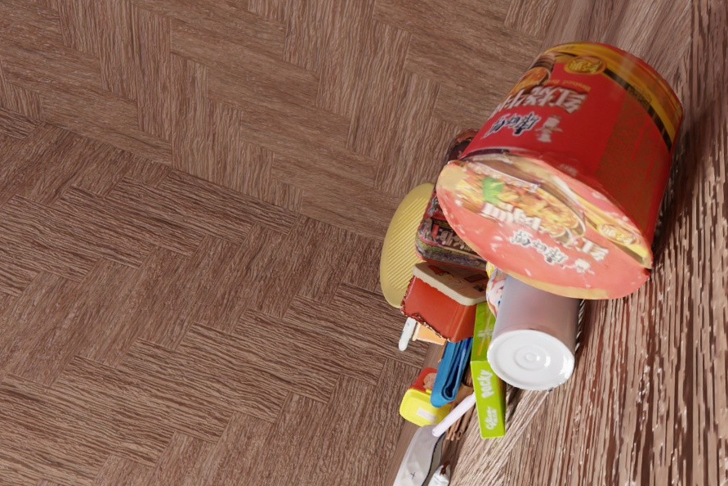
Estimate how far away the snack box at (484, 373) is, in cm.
77.7
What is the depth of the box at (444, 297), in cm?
91.7
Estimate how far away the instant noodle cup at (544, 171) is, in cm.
46.6
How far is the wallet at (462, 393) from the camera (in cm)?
106.3
